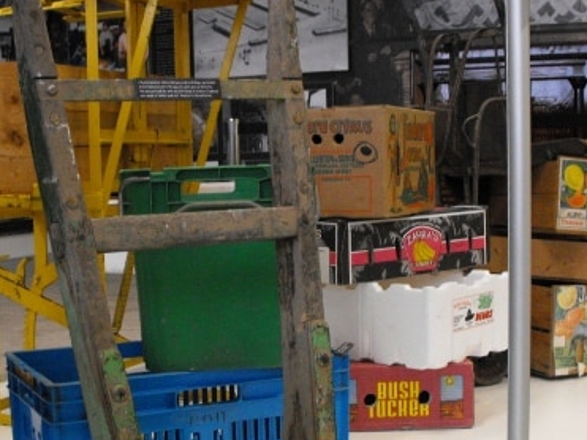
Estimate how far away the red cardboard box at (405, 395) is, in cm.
303.9
